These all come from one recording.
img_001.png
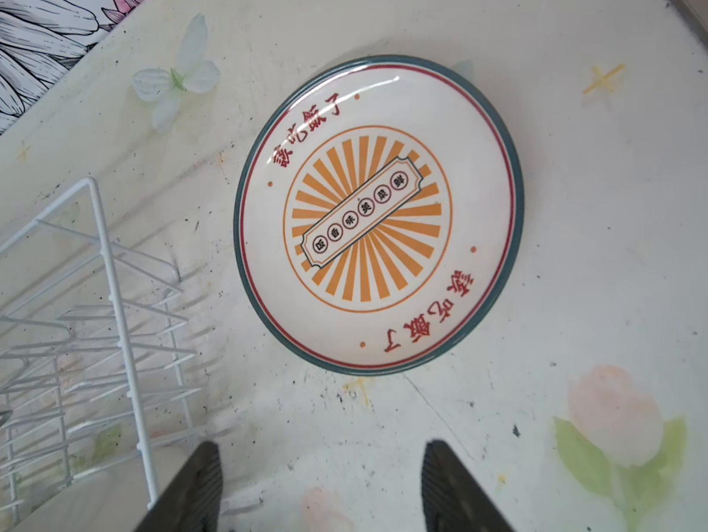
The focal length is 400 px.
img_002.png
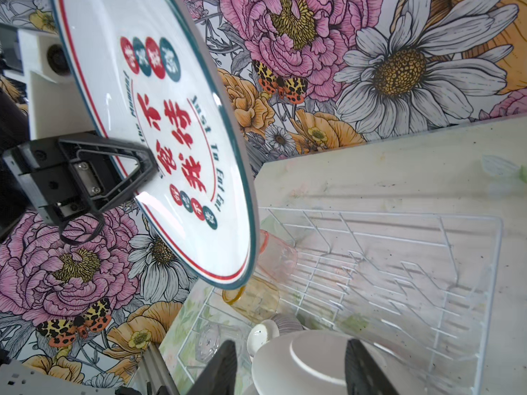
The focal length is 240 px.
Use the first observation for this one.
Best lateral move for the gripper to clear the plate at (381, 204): left.
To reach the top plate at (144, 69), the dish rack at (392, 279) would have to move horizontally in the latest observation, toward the left.
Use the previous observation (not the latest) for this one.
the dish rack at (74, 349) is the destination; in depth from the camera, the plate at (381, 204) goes farther
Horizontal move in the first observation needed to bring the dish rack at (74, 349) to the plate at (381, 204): right.
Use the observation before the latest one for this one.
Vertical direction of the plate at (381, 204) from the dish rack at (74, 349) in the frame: up
